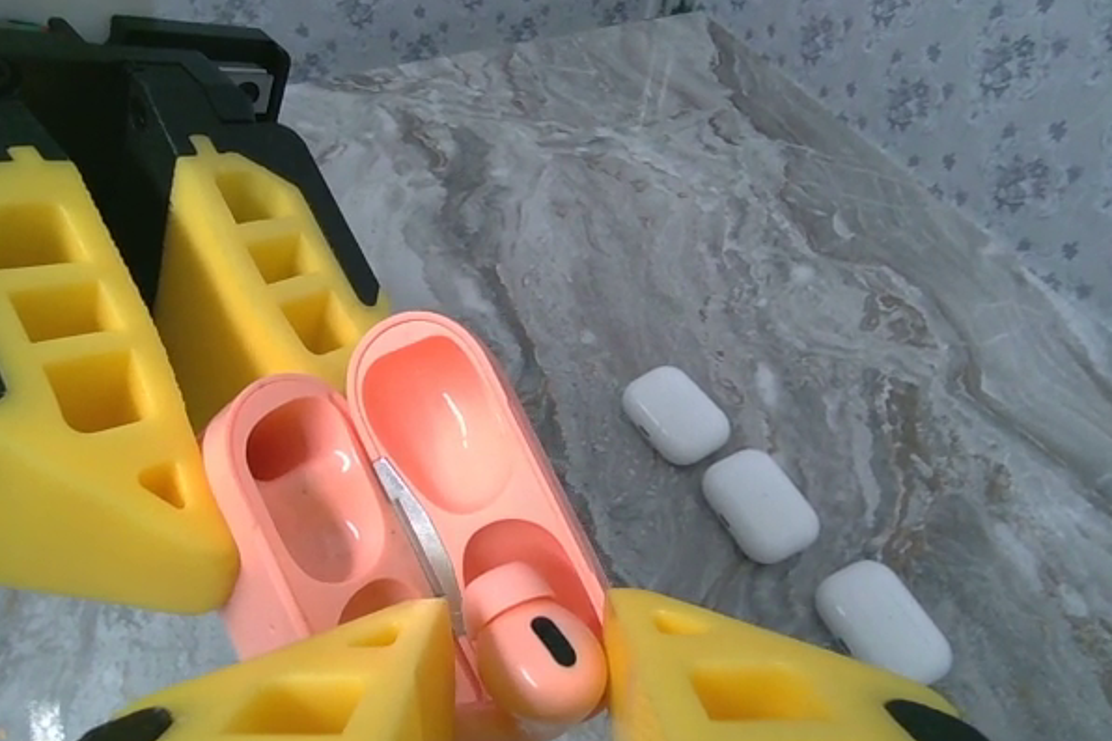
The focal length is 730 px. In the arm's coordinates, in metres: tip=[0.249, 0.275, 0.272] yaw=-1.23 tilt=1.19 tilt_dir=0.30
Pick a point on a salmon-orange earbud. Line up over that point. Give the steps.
Salmon-orange earbud: at (534, 650)
Going straight down, the gripper lands at: (526, 627)
Gap right in the picture: about 0.000 m
Gap up in the picture: about -0.005 m
Picture right, in the arm's axes = (cos(yaw), sin(yaw)) = (cos(-1.23), sin(-1.23)) = (0.334, -0.942)
Picture up, in the arm's axes = (-sin(yaw), cos(yaw)) = (0.942, 0.334)
Move = gap right * picture right + gap up * picture up = 0.000 * (0.334, -0.942) + (-0.005) * (0.942, 0.334) = (-0.005, -0.002) m
Goal = tip + move = (0.249, 0.275) + (-0.005, -0.002) = (0.244, 0.273) m
Length of the move = sqrt((-0.005)^2 + (-0.002)^2) = 0.005 m
Already lined up (within 0.02 m)? 0.005 < 0.02, so yes
